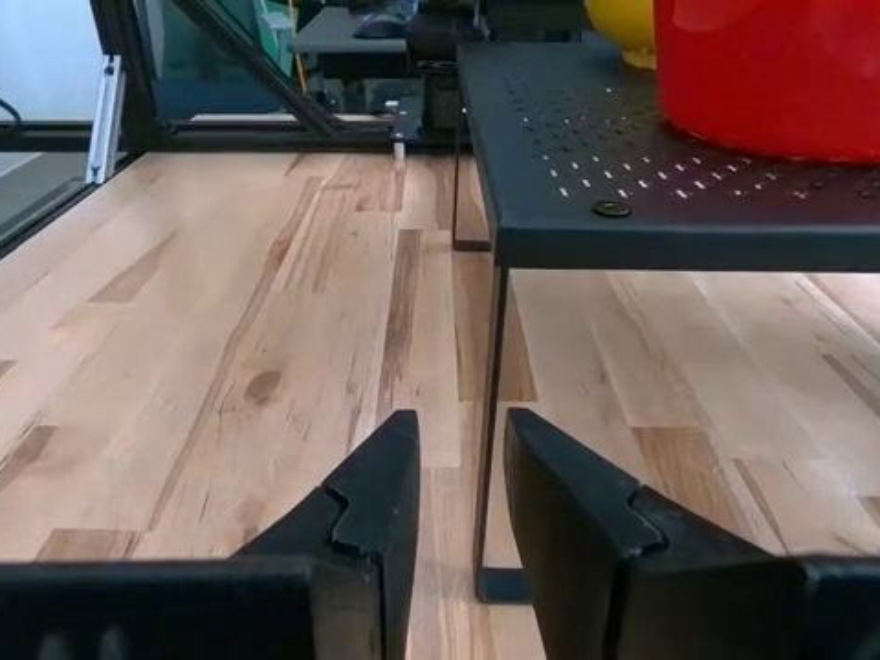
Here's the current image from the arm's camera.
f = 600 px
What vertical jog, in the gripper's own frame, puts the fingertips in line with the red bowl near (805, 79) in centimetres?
Up 6.5 centimeters.
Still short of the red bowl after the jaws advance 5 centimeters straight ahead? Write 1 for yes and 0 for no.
1
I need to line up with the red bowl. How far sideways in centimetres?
Right 10.6 centimeters.
